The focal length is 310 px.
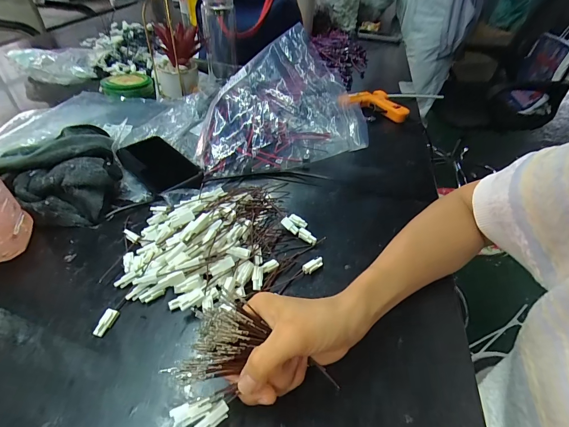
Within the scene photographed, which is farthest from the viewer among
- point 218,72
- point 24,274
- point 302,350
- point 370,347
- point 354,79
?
point 354,79

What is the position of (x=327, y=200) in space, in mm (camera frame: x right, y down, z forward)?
(61, -19, 446)

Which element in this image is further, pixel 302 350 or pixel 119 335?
pixel 119 335

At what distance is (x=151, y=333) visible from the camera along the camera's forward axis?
29.4 cm

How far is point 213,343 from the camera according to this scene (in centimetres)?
22.2

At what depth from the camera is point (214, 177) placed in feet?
1.569

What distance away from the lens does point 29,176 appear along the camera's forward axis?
39.4 cm

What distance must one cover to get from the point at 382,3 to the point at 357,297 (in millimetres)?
1395

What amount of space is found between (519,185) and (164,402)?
363mm

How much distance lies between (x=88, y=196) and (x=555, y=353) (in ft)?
1.646

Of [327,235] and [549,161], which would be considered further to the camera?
[327,235]

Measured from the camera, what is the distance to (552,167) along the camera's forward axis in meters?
0.253

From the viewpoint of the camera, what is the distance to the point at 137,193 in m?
0.437

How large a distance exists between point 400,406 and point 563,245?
0.189 m

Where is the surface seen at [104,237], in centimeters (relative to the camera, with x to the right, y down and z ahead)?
(-22.3, 3.0, 38.2)

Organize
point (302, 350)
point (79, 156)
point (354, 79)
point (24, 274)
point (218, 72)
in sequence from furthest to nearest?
point (354, 79)
point (218, 72)
point (79, 156)
point (24, 274)
point (302, 350)

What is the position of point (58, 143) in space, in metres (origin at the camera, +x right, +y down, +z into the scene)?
(-0.315, -0.098, 0.430)

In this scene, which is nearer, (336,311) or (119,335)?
(336,311)

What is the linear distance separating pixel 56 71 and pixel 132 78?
17.2 cm

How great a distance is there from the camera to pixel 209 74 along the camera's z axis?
2.404 ft

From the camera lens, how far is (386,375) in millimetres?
274

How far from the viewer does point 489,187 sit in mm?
320

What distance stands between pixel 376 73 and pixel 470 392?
0.872m
